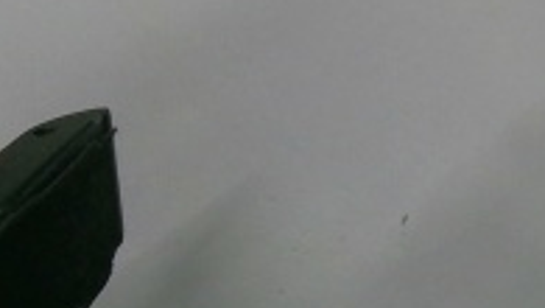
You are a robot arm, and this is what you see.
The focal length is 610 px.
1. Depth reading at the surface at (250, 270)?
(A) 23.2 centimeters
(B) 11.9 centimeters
(B)
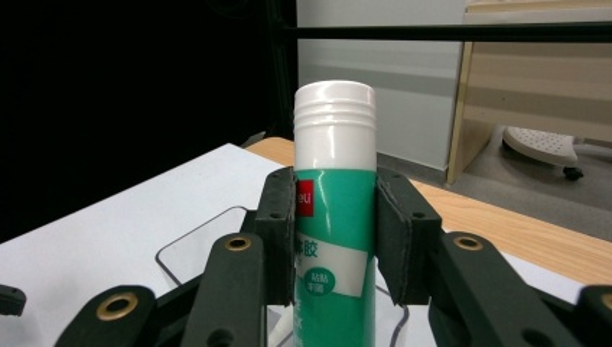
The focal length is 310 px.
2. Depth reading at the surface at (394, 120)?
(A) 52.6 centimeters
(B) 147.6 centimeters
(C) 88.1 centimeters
(B)
